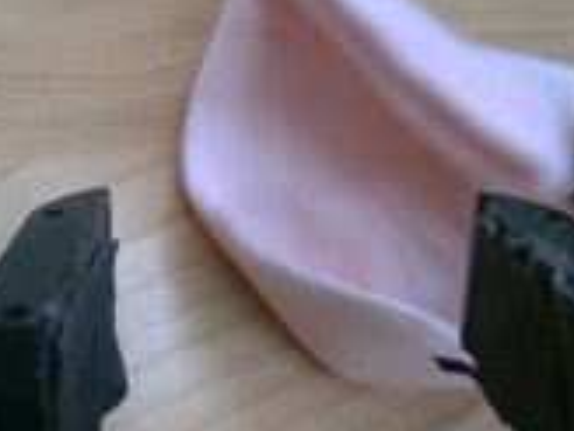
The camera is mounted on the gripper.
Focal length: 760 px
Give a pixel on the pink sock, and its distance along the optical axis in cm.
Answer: <316, 187>, 14.9 centimeters
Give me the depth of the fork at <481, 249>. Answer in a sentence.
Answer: This photo doesn't show any fork.
